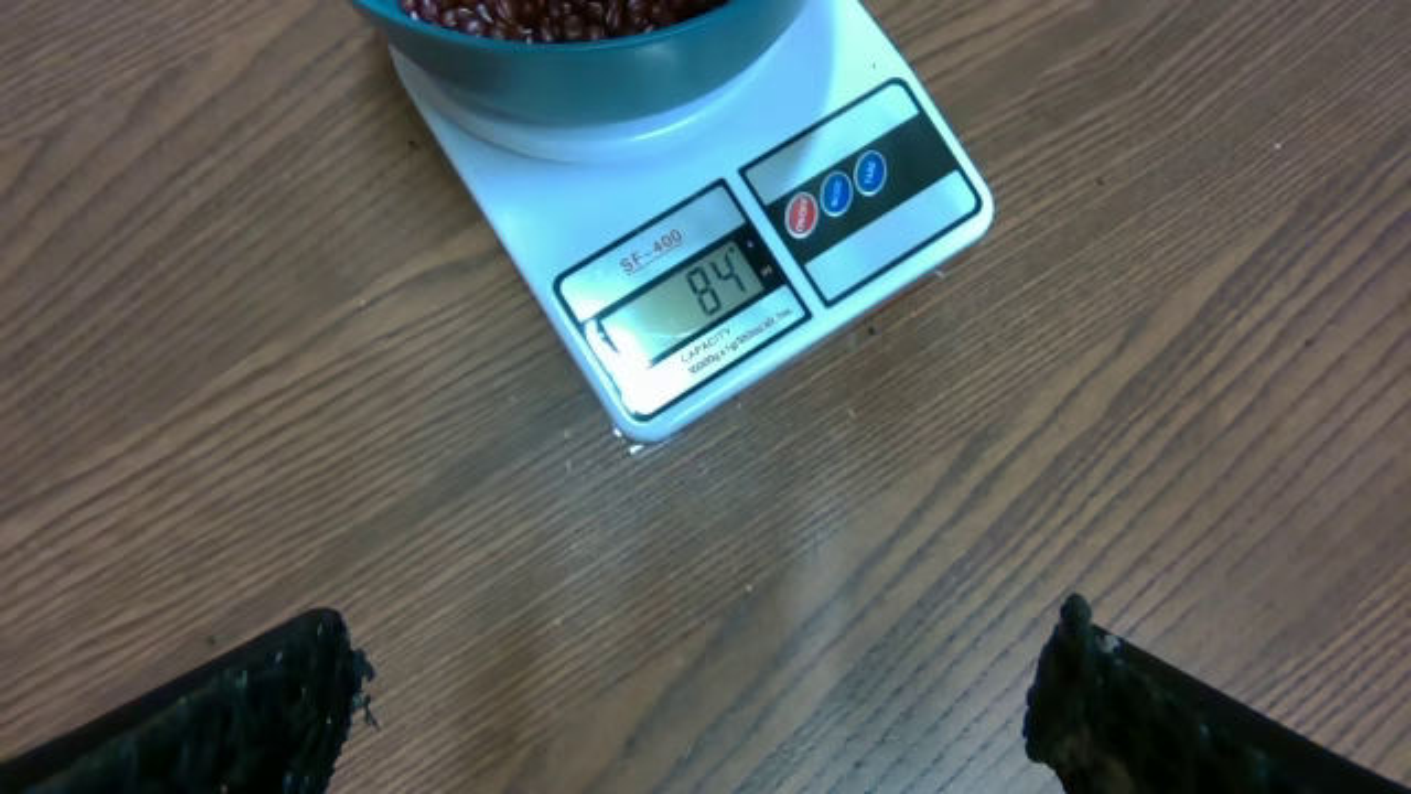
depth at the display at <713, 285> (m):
0.23
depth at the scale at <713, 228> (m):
0.24
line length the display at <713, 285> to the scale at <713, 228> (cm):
2
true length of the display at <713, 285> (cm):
5
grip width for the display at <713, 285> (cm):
2
